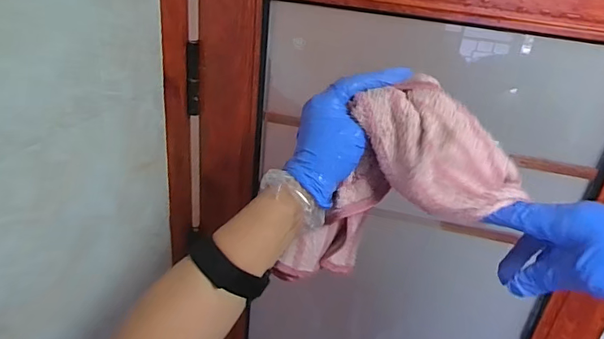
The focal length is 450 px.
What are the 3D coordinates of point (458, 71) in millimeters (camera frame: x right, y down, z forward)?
(285, -179, 821)

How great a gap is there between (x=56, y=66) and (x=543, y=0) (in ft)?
1.645

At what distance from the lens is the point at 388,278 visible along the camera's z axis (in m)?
0.893

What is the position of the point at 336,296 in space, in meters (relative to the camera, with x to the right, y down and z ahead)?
(0.069, 0.257, 0.912)

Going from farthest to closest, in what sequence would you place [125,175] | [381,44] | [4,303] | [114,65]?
1. [381,44]
2. [125,175]
3. [114,65]
4. [4,303]

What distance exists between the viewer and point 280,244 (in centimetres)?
39.8

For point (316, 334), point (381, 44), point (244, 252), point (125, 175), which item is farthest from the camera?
point (316, 334)

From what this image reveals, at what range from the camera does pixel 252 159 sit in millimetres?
662

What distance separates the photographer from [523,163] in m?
0.580

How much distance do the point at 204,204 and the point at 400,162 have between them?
42.2cm

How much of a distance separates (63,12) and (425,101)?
13.33 inches

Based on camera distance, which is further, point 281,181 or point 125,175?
point 125,175

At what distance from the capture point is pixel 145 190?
62.2 cm

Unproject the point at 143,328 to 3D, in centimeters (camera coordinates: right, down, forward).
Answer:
(-12.8, 12.9, 36.4)

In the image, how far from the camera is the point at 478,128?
37.5 cm

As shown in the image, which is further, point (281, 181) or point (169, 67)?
point (169, 67)

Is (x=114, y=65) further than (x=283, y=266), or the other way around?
(x=114, y=65)

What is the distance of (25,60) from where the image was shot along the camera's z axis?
0.394 meters

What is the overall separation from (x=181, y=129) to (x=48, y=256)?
0.246 meters

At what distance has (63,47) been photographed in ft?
1.402

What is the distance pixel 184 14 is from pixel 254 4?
9.3 cm

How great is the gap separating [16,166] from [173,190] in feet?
0.914

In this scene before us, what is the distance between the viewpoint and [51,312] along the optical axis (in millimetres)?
503
